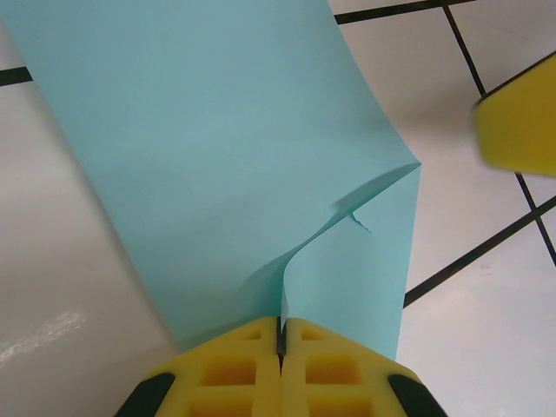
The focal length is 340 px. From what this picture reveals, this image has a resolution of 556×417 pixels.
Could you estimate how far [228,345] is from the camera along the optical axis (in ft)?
0.246

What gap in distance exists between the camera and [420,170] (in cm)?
12.7

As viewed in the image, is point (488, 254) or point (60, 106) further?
point (488, 254)

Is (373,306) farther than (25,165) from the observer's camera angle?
Yes

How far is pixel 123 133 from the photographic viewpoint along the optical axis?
0.091m

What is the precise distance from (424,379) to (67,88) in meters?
0.138

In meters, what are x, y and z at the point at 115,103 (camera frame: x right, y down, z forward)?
(-0.043, -0.029, 0.092)

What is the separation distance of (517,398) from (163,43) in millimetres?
172

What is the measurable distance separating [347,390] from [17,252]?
78 mm

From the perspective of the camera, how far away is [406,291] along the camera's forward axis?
0.381ft

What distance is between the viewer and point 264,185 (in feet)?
0.340

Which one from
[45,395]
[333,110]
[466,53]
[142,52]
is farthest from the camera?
[466,53]

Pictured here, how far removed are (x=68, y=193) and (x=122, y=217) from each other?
0.014 meters

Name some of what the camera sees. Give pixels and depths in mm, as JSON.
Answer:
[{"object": "sheet", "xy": [217, 148], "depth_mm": 100}]

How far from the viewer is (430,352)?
4.55 inches

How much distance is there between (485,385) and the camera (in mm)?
122

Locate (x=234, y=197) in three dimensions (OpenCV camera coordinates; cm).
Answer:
(-1.2, -0.4, 10.0)

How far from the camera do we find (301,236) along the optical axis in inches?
4.14
